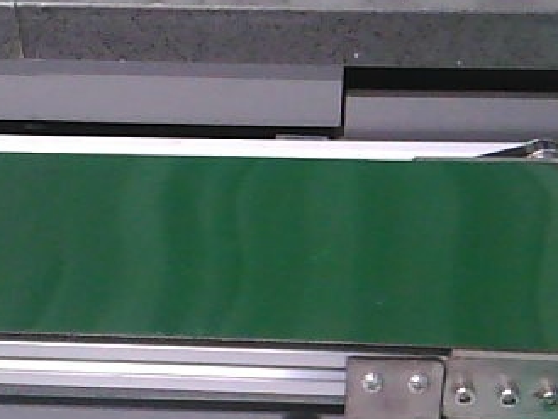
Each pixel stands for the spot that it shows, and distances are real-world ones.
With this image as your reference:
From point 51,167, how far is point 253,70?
0.214 meters

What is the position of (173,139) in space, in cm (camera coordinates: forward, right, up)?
(61.2, -7.7, 5.0)

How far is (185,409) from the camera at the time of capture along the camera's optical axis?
1.178 ft

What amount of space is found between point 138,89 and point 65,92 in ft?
0.173

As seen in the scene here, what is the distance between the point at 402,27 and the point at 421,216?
0.224 meters

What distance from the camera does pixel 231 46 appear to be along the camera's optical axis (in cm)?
56.7

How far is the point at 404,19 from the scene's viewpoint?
0.552m

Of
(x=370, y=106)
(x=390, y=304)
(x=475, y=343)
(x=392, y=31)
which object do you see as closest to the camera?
(x=475, y=343)

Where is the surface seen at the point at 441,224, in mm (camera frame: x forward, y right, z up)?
(361, 70, -7)

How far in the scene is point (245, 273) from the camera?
12.88 inches

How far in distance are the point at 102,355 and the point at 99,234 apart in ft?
0.247

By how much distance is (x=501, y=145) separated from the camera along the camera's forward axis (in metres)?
0.602

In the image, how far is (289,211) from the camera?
37.1cm

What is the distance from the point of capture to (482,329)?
0.294 metres

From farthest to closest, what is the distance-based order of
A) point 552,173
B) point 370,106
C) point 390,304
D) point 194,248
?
point 370,106 > point 552,173 > point 194,248 > point 390,304

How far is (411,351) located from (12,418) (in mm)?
180

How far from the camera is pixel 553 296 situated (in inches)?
12.34

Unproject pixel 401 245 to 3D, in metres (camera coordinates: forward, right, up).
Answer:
(0.347, 0.051, -0.015)

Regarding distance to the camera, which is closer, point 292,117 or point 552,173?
point 552,173

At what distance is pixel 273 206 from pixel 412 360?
117mm

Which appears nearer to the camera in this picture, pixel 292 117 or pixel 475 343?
pixel 475 343

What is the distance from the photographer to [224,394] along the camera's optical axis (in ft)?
0.974

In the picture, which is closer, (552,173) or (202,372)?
(202,372)
